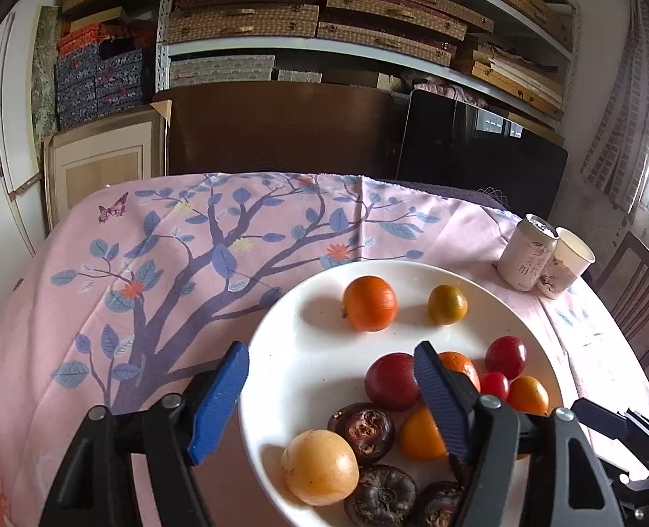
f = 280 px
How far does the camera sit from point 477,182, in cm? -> 103.0 centimeters.
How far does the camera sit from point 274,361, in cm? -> 17.5 centimeters.
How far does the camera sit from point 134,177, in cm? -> 82.1 centimeters.
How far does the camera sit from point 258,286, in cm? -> 26.1 centimeters.
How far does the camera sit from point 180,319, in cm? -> 21.4 centimeters.
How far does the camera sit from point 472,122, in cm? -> 87.2 centimeters.
